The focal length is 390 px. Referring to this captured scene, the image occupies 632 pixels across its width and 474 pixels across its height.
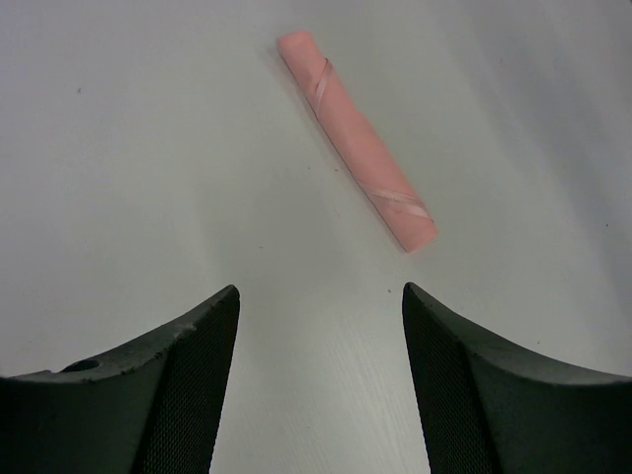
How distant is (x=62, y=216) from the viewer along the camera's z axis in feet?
1.111

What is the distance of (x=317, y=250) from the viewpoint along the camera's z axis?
0.385 m

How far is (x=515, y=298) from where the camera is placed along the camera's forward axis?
1.392ft

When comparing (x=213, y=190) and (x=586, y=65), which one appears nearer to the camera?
(x=213, y=190)

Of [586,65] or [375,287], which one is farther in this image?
[586,65]

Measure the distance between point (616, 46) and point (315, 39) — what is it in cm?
44.9

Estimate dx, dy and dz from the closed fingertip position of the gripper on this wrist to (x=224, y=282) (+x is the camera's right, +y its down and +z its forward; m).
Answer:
(-0.088, 0.022, 0.209)

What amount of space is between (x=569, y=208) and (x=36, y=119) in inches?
22.89

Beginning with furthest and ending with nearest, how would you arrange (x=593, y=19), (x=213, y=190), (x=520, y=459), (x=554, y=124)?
(x=593, y=19) → (x=554, y=124) → (x=213, y=190) → (x=520, y=459)

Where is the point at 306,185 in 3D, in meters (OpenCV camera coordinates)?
(-0.015, -0.055, 0.398)

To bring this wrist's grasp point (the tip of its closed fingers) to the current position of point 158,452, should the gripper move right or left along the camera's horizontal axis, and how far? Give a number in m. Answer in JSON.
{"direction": "left", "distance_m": 0.031}

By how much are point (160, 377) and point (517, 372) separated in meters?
0.067

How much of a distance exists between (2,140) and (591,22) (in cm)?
73.8

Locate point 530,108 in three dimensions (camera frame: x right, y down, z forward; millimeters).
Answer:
(267, -167, 490)

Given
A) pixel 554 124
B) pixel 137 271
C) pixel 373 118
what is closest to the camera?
pixel 137 271

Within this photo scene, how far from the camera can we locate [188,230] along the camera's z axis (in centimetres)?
36.1

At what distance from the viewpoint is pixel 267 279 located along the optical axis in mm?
368

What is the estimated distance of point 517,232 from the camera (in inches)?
17.48

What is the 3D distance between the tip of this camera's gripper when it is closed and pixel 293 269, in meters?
0.228

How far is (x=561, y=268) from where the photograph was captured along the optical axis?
17.60 inches

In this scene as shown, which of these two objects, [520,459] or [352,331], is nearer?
[520,459]

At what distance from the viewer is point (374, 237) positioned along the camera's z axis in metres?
0.402

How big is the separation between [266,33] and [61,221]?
0.285 m

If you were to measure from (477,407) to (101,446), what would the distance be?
6.7cm

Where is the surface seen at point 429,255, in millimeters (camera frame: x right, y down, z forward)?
(114, 17, 411)

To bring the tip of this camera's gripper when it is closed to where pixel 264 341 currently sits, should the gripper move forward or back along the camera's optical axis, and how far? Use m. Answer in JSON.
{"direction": "forward", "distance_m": 0.205}

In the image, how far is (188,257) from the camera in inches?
14.00
